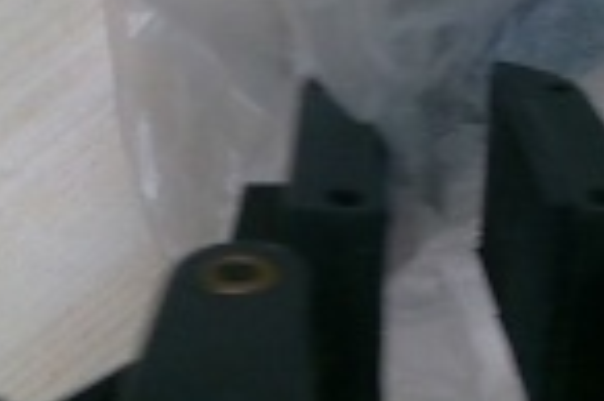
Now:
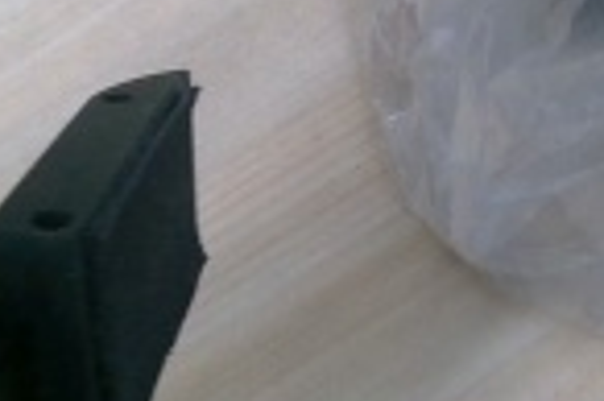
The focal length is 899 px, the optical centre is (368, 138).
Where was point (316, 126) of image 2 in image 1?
[84, 322]
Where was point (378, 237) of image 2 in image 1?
out of view
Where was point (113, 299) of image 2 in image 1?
on the gripper
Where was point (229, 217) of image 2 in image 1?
out of view
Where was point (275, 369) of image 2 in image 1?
out of view
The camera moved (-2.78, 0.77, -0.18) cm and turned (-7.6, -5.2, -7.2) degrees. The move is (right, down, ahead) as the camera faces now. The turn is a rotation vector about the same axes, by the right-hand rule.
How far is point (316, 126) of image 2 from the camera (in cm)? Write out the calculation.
Same point in image 1: (84, 322)
Lens distortion: small
With the camera's turn undone = (84, 322) rotated by (7.6, 5.2, 7.2) degrees = (162, 167)
Shift in x = 162 - 316 = -154 px
Pixels from centre = 162 - 368 = -206 px
Depth = (focal length × move right - pixels from centre × move ahead) / shift = (899 × (-2.78) - (-206) × (-0.18)) / (-154) = (-2499.22 - 37.08) / (-154) = -2536.3 / (-154) = 16.5 cm
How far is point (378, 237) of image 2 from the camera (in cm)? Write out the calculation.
Same point in image 1: out of view, so can't triangulate
Depth by eye ≈ 16.2 cm
